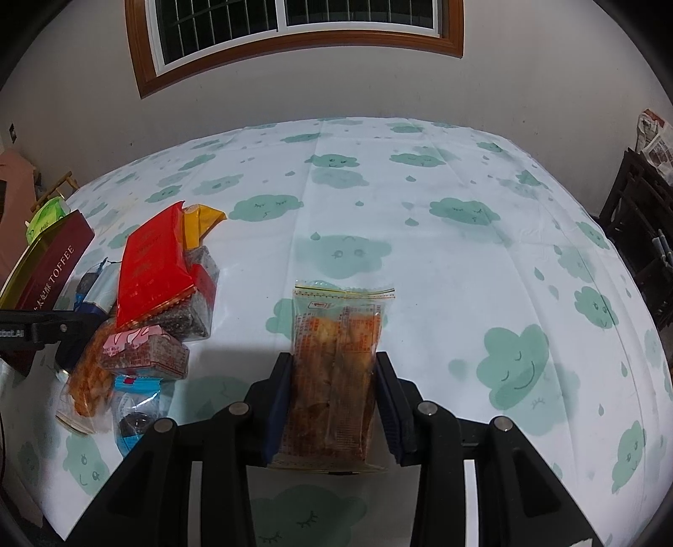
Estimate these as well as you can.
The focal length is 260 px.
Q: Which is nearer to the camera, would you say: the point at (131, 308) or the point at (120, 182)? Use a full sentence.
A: Between the point at (120, 182) and the point at (131, 308), the nearer to the camera turns out to be the point at (131, 308).
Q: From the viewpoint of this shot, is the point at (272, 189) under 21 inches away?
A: Yep
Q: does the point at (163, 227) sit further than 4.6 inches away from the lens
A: Yep
